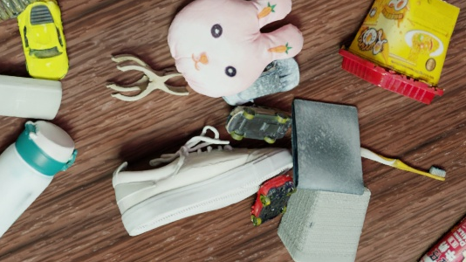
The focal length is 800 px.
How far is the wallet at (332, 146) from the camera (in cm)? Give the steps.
Endpoints: (327, 102), (327, 191)
True size: about 11.5 cm
Apparent size = 191 - 102 = 89 px
Depth = focal length * true size / apparent size = 800 * 11.5 / 89 = 103.4 cm
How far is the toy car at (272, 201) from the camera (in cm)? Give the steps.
Endpoints: (291, 169), (253, 224)
True size: about 8.9 cm
Apparent size = sqrt((291 - 253)^2 + (224 - 169)^2) = 67 px
Depth = focal length * true size / apparent size = 800 * 8.9 / 67 = 106.3 cm
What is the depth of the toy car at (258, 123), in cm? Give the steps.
Endpoints: (226, 121), (291, 127)
True size: about 8.1 cm
Apparent size = sqrt((291 - 226)^2 + (127 - 121)^2) = 65 px
Depth = focal length * true size / apparent size = 800 * 8.1 / 65 = 99.7 cm
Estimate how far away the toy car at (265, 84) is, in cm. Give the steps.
Endpoints: (222, 97), (299, 73)
True size: about 10.1 cm
Apparent size = sqrt((299 - 222)^2 + (97 - 73)^2) = 81 px
Depth = focal length * true size / apparent size = 800 * 10.1 / 81 = 99.8 cm
